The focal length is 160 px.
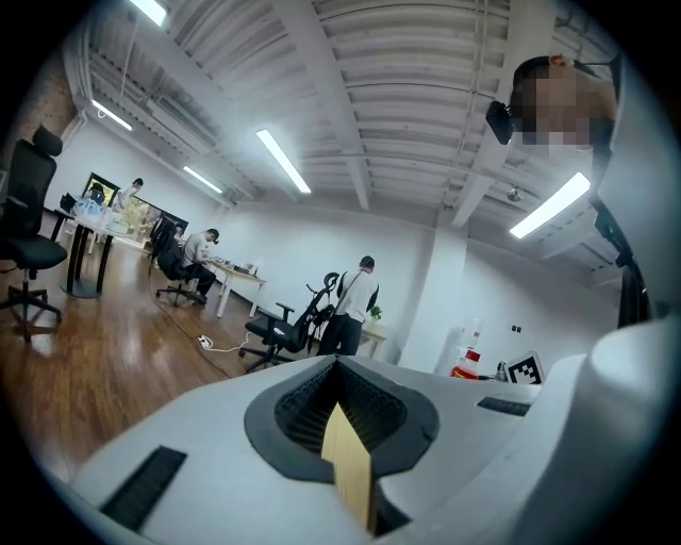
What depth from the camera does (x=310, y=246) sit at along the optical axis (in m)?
2.988

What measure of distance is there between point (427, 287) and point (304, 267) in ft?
6.808

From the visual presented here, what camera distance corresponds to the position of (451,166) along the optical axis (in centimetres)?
117.4

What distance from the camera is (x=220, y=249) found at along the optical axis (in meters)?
3.818

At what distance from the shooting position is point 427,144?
1.363m

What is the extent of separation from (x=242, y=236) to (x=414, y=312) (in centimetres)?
410.1

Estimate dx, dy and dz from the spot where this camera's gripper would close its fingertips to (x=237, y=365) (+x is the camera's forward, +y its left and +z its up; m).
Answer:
(1.085, 0.933, -0.824)

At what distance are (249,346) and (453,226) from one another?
3.256 meters

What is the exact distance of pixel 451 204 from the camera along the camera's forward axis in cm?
211.8

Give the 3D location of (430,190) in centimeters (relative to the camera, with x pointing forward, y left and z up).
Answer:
(205.4, -134.7, 118.1)

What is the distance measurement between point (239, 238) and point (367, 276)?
3552 mm

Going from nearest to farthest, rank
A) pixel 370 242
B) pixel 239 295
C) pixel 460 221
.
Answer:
1. pixel 460 221
2. pixel 370 242
3. pixel 239 295

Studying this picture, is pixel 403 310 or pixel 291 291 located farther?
pixel 291 291

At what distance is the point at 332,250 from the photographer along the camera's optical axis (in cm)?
283.4

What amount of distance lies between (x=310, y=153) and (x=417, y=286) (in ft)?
8.695

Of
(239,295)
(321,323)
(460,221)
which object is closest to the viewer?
(321,323)

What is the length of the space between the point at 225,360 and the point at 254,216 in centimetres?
345.9

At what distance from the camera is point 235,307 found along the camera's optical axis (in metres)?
2.664

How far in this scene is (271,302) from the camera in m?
2.987

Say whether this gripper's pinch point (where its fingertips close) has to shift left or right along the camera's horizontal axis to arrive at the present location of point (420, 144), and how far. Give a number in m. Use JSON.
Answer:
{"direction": "right", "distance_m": 0.896}

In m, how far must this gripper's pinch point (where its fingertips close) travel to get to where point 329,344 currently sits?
1.507

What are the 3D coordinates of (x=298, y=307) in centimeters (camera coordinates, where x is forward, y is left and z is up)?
(280.5, 73.6, -67.6)

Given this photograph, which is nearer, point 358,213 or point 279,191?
point 358,213

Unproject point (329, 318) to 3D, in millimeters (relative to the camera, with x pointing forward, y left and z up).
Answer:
(1483, 95, -467)

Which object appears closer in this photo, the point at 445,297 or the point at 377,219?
the point at 445,297

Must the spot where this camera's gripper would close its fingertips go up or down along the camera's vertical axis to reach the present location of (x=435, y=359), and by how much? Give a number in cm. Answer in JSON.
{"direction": "down", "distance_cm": 120.5}

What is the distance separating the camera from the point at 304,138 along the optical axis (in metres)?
1.881
